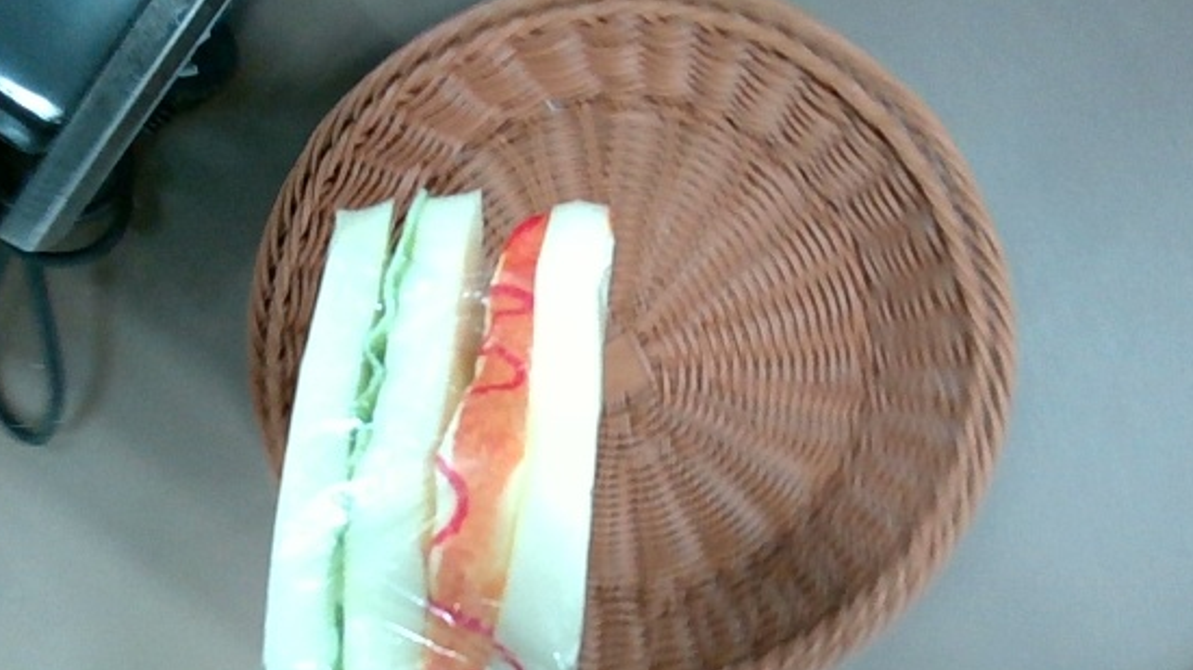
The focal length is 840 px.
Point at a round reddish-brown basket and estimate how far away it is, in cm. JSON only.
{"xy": [812, 317], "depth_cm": 34.5}
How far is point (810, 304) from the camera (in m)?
0.344
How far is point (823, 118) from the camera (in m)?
0.303
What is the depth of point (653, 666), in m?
0.372
